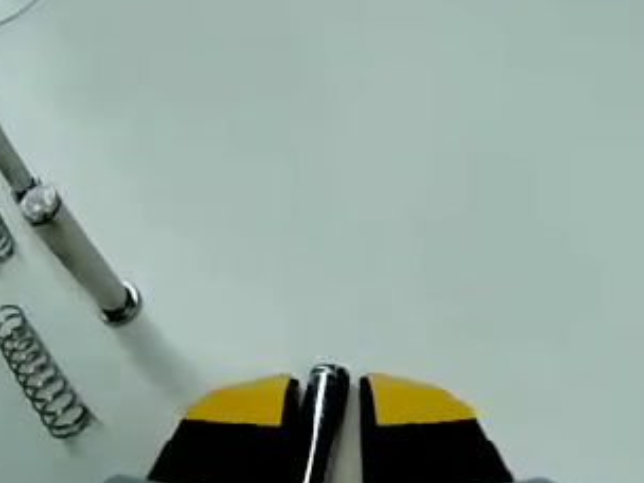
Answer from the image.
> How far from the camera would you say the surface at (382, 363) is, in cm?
13.3cm
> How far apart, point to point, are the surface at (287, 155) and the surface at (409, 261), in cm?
7.0cm
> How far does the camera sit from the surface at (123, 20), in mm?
271mm
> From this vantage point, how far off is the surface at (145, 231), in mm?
165mm
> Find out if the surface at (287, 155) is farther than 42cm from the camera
no
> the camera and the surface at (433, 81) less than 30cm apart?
yes
